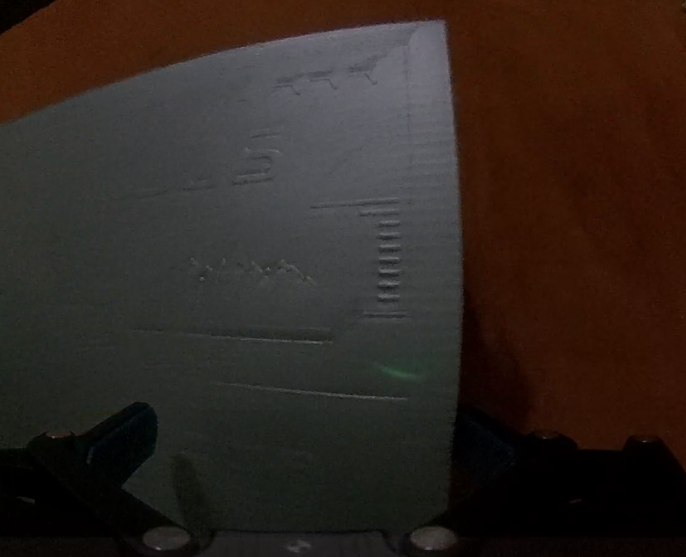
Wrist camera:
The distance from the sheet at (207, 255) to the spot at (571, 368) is 0.231 m.
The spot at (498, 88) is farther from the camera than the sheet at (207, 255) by 0.193 m.
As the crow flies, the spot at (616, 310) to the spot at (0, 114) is 0.914 m.
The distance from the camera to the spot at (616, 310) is 0.259 m.
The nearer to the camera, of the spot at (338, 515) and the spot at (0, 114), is the spot at (338, 515).
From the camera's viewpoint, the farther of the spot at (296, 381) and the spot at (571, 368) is the spot at (571, 368).
